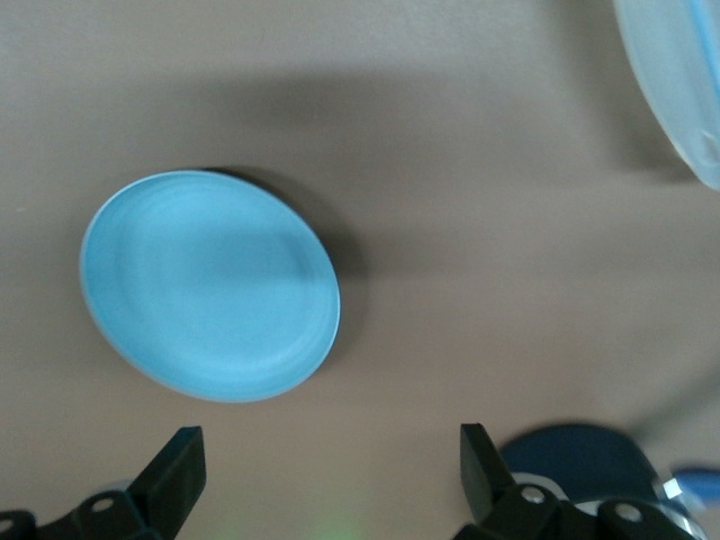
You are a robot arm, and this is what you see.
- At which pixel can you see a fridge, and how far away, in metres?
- Can't see any fridge.
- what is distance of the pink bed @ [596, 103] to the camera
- Not in the image.
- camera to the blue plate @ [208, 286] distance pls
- ~0.357 metres.
